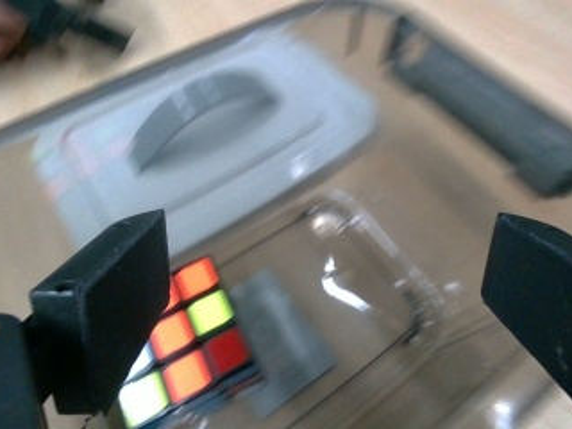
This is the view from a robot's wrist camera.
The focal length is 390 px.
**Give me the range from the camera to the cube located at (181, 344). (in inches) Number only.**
7.3

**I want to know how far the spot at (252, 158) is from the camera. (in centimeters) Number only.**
28.8

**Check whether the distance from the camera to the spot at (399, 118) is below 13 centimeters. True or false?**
False.

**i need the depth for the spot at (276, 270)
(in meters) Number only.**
0.243

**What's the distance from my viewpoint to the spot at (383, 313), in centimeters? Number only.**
22.8

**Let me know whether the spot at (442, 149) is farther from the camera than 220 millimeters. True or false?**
True.

